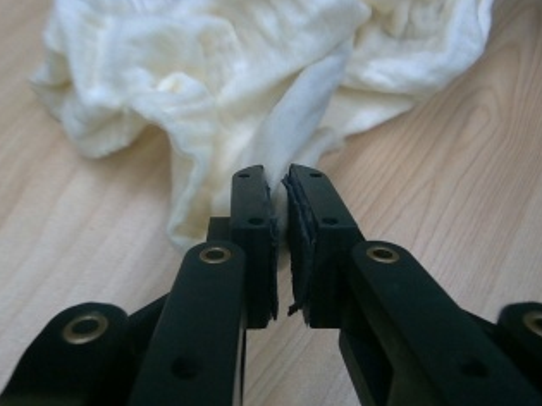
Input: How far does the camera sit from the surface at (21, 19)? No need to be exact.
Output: Close to 0.19 m.
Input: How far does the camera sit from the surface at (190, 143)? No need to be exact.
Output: Close to 0.12 m.
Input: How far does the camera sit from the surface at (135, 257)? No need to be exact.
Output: Close to 0.14 m.
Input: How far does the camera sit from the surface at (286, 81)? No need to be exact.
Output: Close to 0.14 m.
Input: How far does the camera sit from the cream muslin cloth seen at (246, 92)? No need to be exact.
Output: Close to 0.14 m.
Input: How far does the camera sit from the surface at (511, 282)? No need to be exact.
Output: Close to 0.15 m.
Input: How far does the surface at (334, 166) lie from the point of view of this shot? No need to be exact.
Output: The camera is 0.16 m from the surface at (334, 166).
